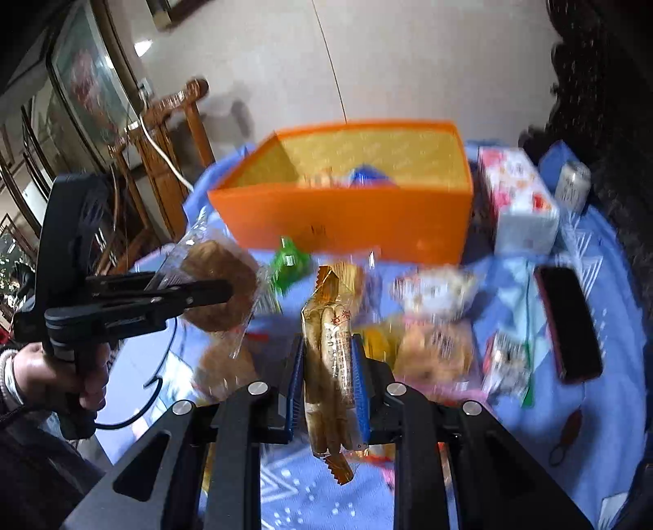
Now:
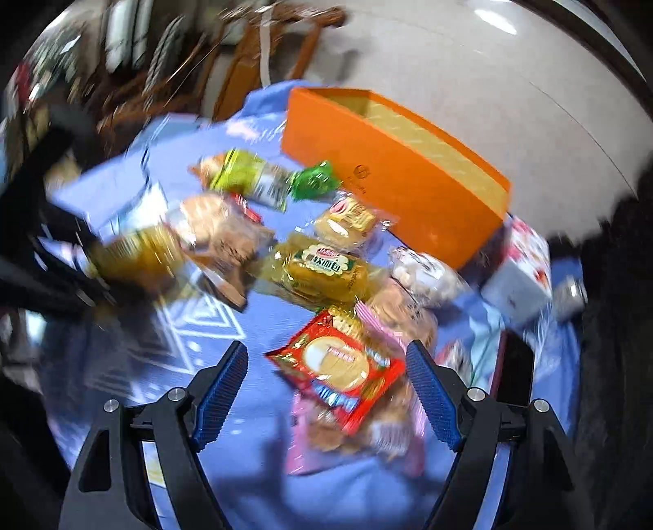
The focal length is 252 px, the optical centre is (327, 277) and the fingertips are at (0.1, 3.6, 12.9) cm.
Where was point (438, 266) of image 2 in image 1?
[439, 284]
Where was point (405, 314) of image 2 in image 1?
[433, 354]
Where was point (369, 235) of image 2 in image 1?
[363, 286]
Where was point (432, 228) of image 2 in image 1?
[413, 238]
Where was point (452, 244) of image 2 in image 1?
[441, 240]
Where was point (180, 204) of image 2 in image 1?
[197, 362]
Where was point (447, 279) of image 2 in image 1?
[455, 285]
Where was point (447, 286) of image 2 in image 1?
[458, 292]
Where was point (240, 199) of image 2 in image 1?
[240, 328]
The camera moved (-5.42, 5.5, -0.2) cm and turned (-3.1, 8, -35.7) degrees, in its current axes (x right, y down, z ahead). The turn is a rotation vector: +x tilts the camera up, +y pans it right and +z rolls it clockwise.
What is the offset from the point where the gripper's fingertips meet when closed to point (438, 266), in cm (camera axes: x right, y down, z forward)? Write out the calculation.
Match in image 1: (439, 284)
Lens distortion: small
Corrected for the turn = (439, 284) rotated by (3.1, -8, 35.7) degrees = (381, 322)
Shift in x = 381 - 438 = -57 px
Pixels from centre = 381 - 327 = 54 px
Depth = (focal length * move right - pixels from centre * move ahead) / shift = (252 * (-5.42) - 54 * (-0.2)) / (-57) = (-1365.84 - (-10.8)) / (-57) = -1355.04 / (-57) = 23.8 cm
Right of the camera ≈ 11.2 cm
Down from the camera ≈ -1.1 cm
From the fingertips = (right, down, depth) - fingertips = (11.2, -1.1, 23.8) - (0.1, 3.6, 12.9) = (11.1, -4.7, 10.9) cm
Between the fingers? no
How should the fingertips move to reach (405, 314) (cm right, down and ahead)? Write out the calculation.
Match in image 1: (433, 354)
Lens distortion: noticeable, but triangulation still works here
Corrected for the turn = (433, 354) rotated by (3.1, -8, 35.7) degrees = (338, 372)
Shift in x = 338 - 405 = -67 px
Pixels from centre = 338 - 327 = 11 px
Depth = (focal length * move right - pixels from centre * move ahead) / shift = (252 * (-5.42) - 11 * (-0.2)) / (-67) = (-1365.84 - (-2.2)) / (-67) = -1363.64 / (-67) = 20.4 cm
Right of the camera ≈ 6.5 cm
Down from the camera ≈ 3.2 cm
From the fingertips = (right, down, depth) - fingertips = (6.5, 3.2, 20.4) - (0.1, 3.6, 12.9) = (6.4, -0.4, 7.5) cm
Between the fingers? no
